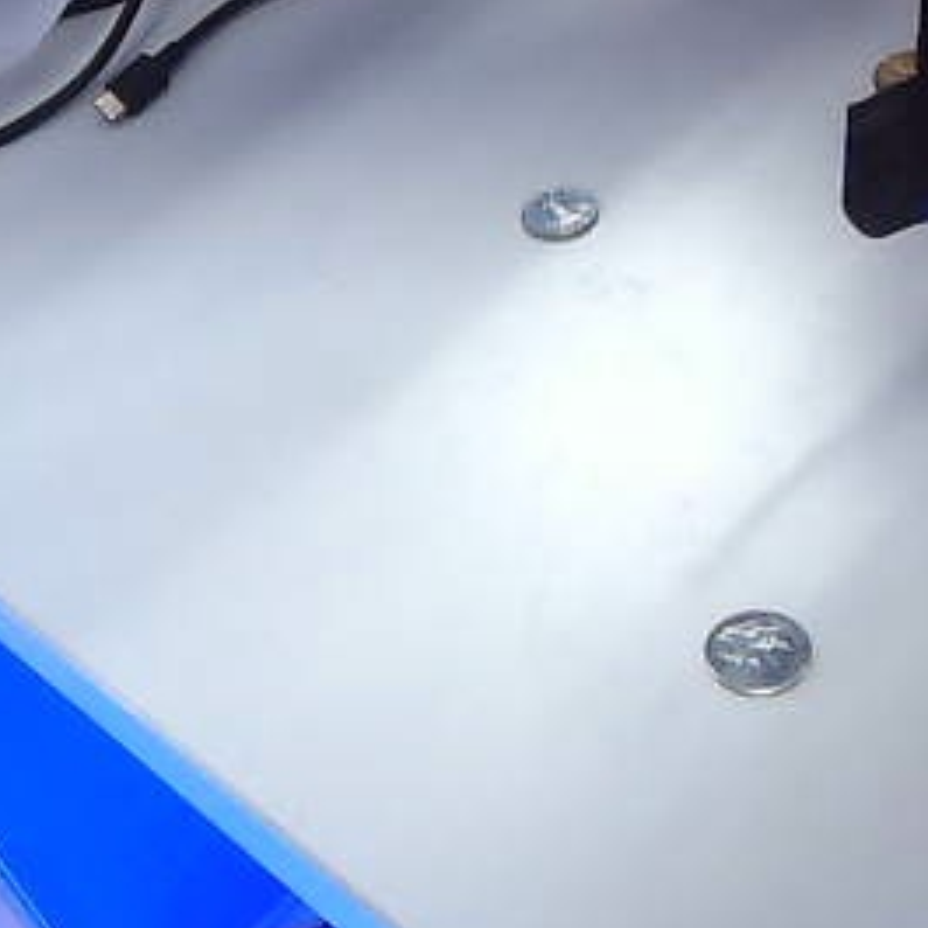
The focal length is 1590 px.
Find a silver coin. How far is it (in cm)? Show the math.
Location: (758, 649)
Edges: (705, 653), (814, 653)
Size in pixels = 814 - 705 = 109 px
Actual size ~ 1.9 cm
Depth = focal length * actual size / size in pixels = 1590 * 1.9 / 109 = 27.7 cm
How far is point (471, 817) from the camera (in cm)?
28.4
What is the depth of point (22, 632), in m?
0.342
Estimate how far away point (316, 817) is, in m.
0.291
